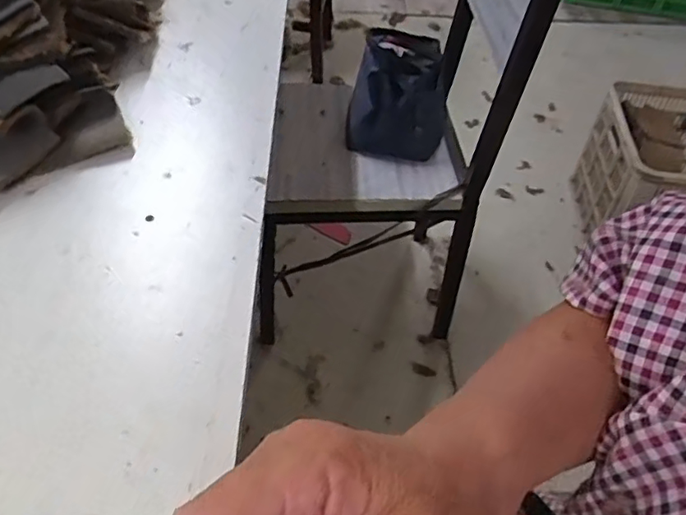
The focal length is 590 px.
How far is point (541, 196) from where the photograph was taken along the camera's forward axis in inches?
65.37

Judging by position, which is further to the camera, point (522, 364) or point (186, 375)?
point (186, 375)

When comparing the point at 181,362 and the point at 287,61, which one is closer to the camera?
the point at 181,362

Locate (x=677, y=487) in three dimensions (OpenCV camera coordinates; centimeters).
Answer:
(14.6, 10.0, 26.4)

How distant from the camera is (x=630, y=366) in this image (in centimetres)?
30.6

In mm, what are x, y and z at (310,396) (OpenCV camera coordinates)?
(-69, 291, 1224)

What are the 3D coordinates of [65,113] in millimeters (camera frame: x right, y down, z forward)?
(-277, -144, 574)

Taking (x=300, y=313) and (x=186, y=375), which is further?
(x=300, y=313)

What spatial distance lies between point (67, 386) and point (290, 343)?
2.857ft

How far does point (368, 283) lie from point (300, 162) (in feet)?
1.44

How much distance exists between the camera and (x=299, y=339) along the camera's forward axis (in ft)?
4.14

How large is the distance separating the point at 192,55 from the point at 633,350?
0.61 meters

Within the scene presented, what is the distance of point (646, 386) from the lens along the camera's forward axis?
301mm

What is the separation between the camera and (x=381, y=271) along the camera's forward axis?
54.93 inches

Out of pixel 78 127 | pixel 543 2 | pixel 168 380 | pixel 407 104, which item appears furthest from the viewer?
pixel 407 104

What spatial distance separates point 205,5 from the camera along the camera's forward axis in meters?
0.81

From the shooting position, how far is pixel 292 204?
0.99 metres

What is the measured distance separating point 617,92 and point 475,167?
0.72 m

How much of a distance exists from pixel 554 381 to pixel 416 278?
1.13m

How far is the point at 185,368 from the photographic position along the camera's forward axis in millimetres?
419

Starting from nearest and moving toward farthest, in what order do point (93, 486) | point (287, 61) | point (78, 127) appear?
1. point (93, 486)
2. point (78, 127)
3. point (287, 61)

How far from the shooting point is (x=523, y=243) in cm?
151.7

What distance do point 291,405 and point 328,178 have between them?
0.49 meters
